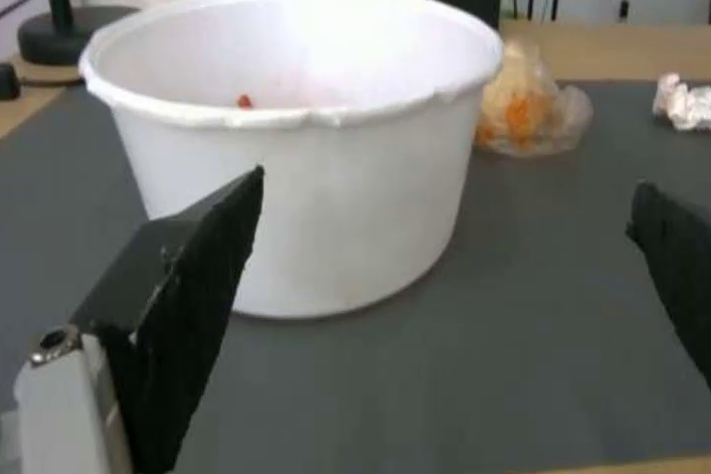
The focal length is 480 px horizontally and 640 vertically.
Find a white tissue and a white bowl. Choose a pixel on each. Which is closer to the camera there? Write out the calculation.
White tissue: at (696, 108), depth ≈ 44.0 cm
White bowl: at (365, 80), depth ≈ 37.4 cm
Compare the depths: 37.4 < 44.0
Closer: white bowl
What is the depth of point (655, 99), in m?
0.462
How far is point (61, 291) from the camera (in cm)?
25.4
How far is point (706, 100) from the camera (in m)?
0.442
